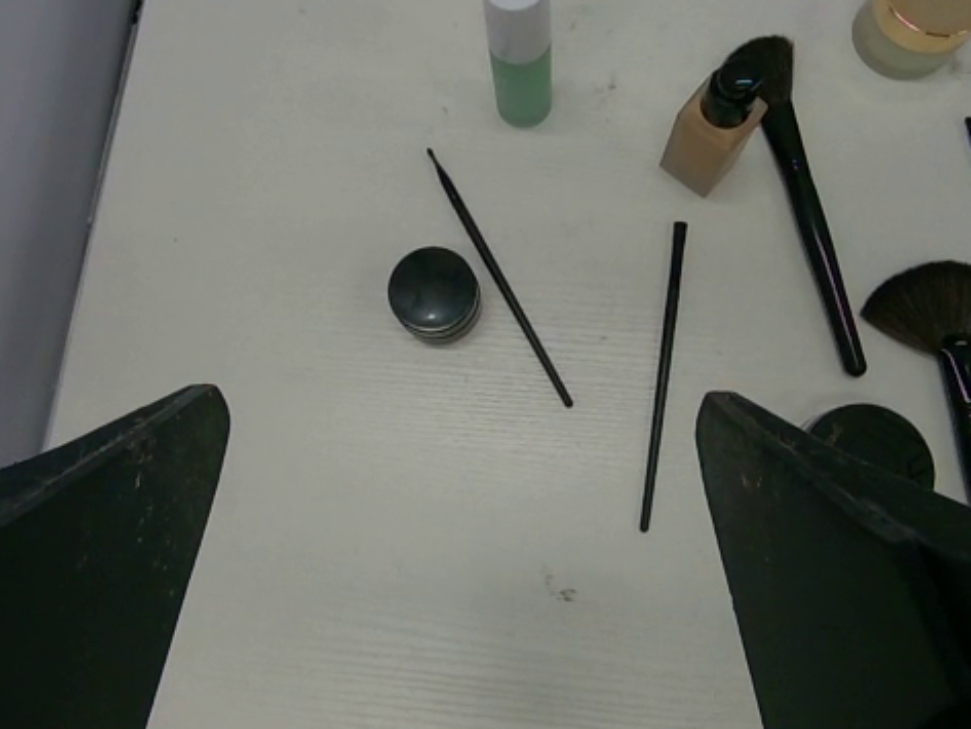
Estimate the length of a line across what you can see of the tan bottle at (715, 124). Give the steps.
True size ≈ 3.3 cm
Edge pixels: (686, 105), (744, 144)
Apparent size = √((744 − 686)² + (144 − 105)²) = 70 px
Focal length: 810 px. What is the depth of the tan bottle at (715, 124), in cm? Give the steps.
Depth = focal length × true size ÷ apparent size = 810 × 3.3 ÷ 70 = 38.2 cm
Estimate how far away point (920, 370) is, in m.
0.41
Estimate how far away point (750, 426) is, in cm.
12.2
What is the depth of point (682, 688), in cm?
38.2
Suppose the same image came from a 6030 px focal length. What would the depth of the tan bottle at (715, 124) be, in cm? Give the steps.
Depth = focal length × true size ÷ apparent size = 6030 × 3.3 ÷ 70 = 284.3 cm
